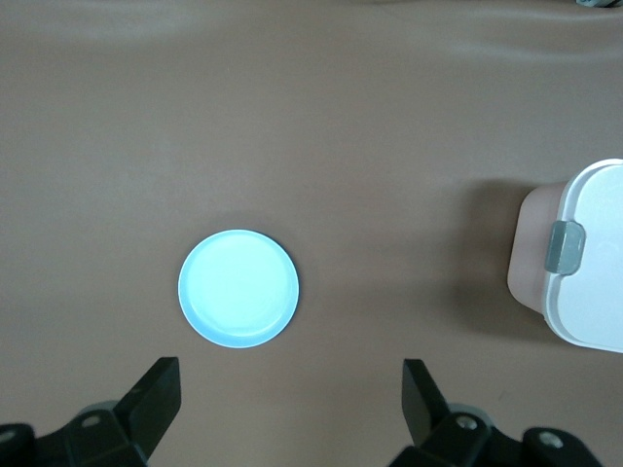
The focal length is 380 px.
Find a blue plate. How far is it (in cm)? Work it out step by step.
Pixel: (238, 281)
Edge pixels: (178, 288), (298, 288)
Apparent span = 298 - 178 = 120 px
Physical span ≈ 18.6 cm
Depth = focal length × physical span / apparent span = 380 × 18.6 / 120 = 58.9 cm
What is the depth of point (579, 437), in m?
0.64
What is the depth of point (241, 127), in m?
0.58
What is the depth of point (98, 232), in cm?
58.7
